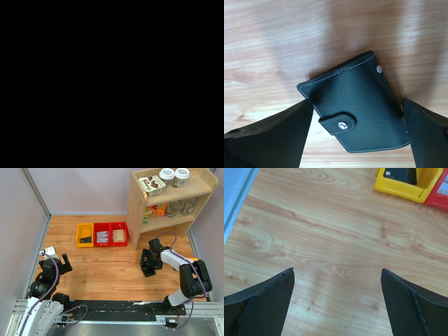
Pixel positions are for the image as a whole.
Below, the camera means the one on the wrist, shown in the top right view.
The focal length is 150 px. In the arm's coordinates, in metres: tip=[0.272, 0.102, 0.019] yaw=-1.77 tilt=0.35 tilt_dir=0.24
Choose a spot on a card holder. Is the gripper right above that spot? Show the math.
Card holder: at (356, 103)
Where the gripper would land: (351, 102)
Offset right in the picture ≈ 0.005 m
Offset up in the picture ≈ 0.008 m
Picture right, in the arm's axes = (cos(yaw), sin(yaw)) = (cos(-1.77), sin(-1.77)) = (-0.198, -0.980)
Picture up, in the arm's axes = (-sin(yaw), cos(yaw)) = (0.980, -0.198)
Move = offset right × picture right + offset up × picture up = 0.005 × (-0.198, -0.980) + 0.008 × (0.980, -0.198) = (0.007, -0.006) m
New position = tip + move = (0.272, 0.102) + (0.007, -0.006) = (0.279, 0.096) m
Length of the move = √(0.007² + (-0.006)²) = 0.009 m
Lined up (within 0.02 m)? 0.009 < 0.02, so yes
